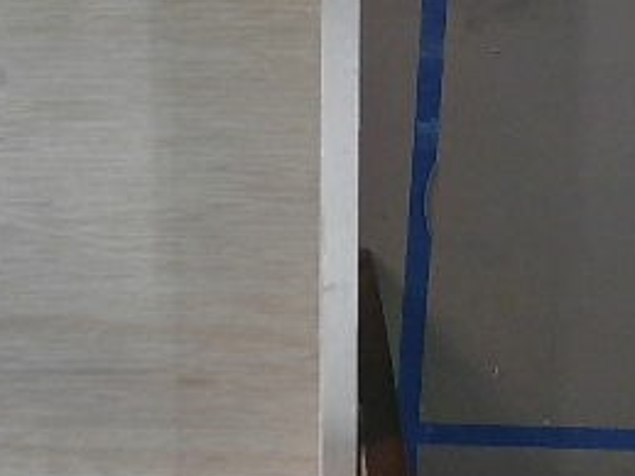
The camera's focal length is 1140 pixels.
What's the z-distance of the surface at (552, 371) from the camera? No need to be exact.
approximately 487 mm
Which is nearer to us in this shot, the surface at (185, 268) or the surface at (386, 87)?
the surface at (185, 268)
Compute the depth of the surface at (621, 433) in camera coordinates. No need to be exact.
approximately 496 mm
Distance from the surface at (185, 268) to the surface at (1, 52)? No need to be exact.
approximately 83 mm
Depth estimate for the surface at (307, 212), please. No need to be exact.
approximately 339 mm
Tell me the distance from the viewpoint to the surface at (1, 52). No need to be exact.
approximately 328 mm
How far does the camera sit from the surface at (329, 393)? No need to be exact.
approximately 311 mm
